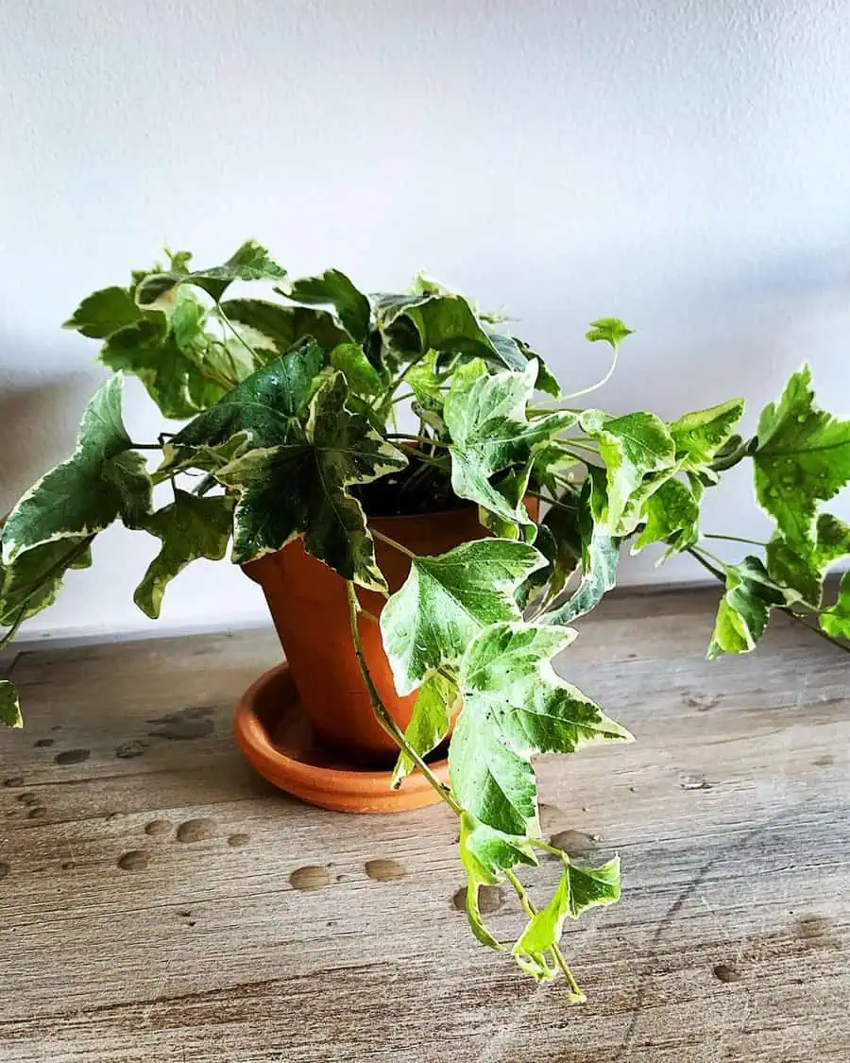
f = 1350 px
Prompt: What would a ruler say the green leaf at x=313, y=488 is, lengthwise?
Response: 6.8 cm

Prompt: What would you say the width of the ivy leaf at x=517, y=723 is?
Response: 6.6 cm

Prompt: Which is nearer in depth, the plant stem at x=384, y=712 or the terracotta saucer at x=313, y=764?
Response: the plant stem

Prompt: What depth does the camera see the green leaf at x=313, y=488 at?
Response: 45.0 cm

